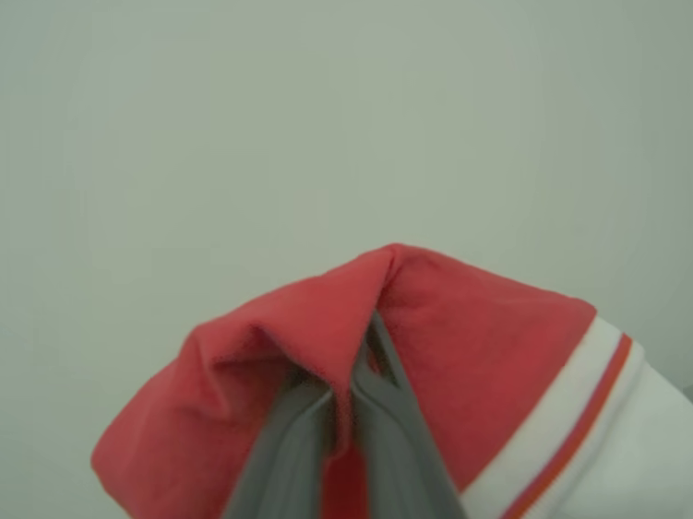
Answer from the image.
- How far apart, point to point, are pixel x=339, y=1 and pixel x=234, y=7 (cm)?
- Looks like 9.8 centimetres.
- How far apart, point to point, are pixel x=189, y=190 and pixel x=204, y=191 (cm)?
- Looks like 1.3 centimetres.
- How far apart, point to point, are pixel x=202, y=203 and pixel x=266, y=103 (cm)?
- Looks like 11.0 centimetres.
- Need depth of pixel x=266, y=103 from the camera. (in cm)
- Pixel x=266, y=103 sits about 42.7 centimetres away.
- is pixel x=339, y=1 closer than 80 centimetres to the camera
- yes
